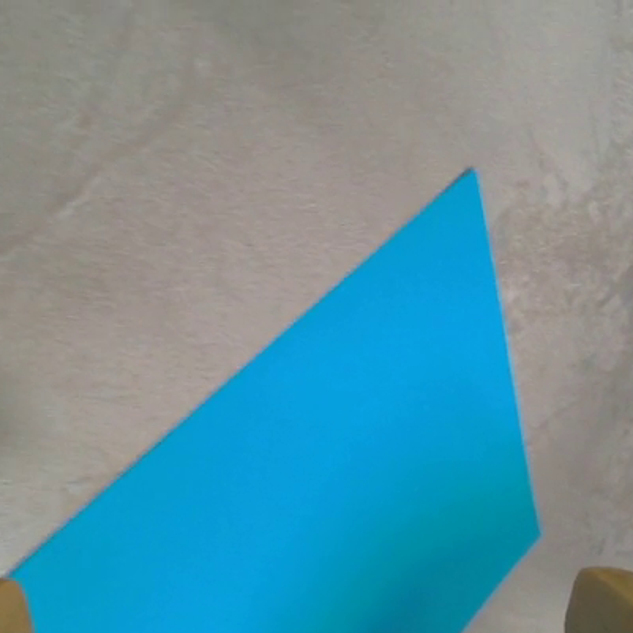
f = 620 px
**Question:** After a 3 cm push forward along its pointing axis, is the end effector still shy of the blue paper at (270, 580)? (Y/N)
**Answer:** Y

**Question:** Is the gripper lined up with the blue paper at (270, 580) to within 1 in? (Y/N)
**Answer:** N

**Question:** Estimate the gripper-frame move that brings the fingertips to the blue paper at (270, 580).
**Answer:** 0.6 cm to the left, 6.0 cm down, 6.5 cm forward

